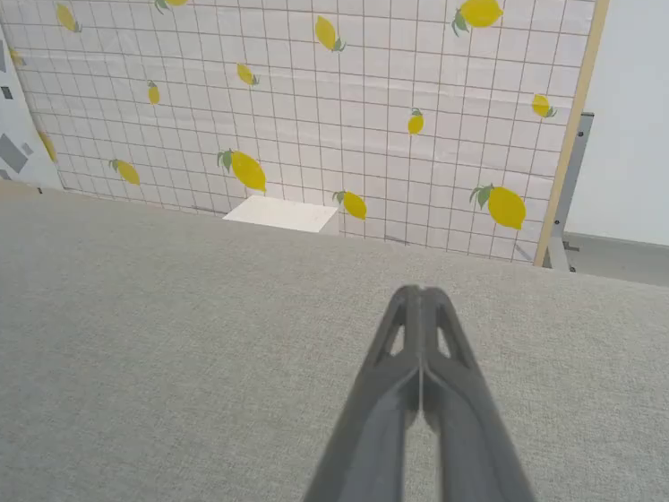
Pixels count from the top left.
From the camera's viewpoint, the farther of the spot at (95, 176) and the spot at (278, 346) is the spot at (95, 176).
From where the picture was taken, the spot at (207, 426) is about 271 mm away.
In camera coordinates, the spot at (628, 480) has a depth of 217 mm.
